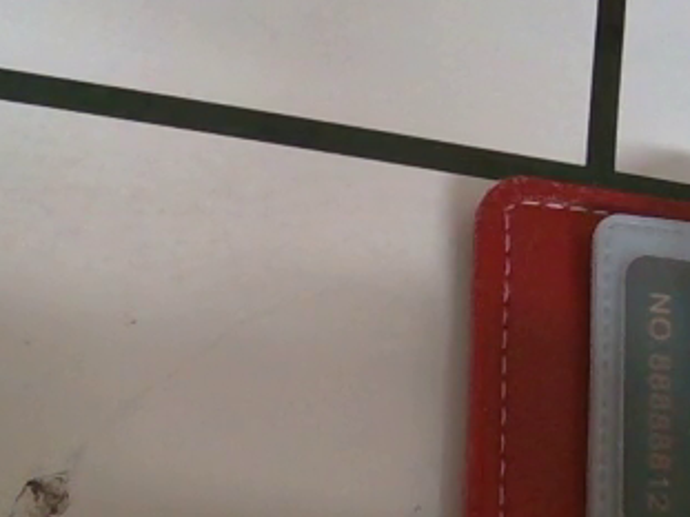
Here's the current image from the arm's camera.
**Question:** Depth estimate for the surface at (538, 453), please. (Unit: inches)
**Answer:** Approximately 4.0in

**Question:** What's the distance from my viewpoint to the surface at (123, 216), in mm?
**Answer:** Approximately 105mm

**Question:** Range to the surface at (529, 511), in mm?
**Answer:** Approximately 99mm

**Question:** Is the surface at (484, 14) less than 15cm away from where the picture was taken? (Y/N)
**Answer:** Y

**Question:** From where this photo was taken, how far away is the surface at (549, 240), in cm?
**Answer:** Approximately 10.9cm

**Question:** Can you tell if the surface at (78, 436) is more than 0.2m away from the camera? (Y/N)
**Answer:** N

